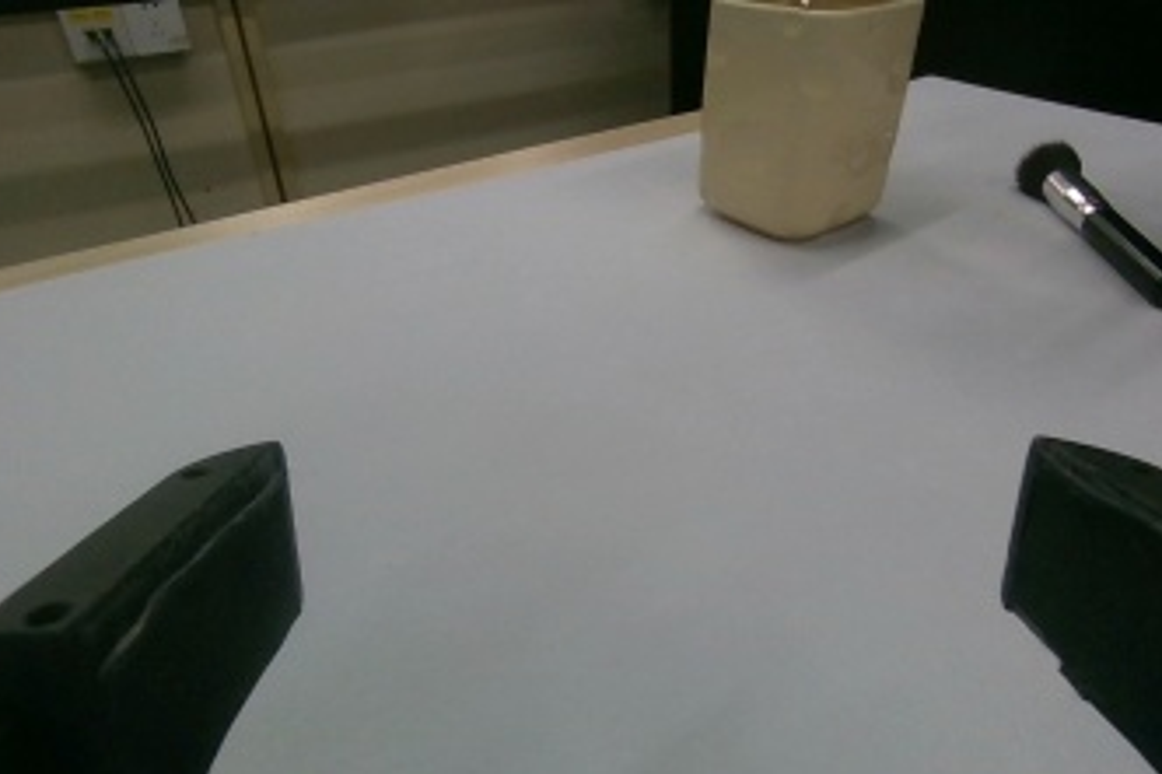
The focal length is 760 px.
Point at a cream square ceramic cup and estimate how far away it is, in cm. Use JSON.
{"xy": [806, 57], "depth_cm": 33.2}
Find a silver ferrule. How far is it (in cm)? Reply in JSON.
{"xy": [1072, 197], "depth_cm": 39.6}
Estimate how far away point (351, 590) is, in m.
0.210
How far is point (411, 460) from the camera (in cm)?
25.4
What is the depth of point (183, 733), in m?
0.068
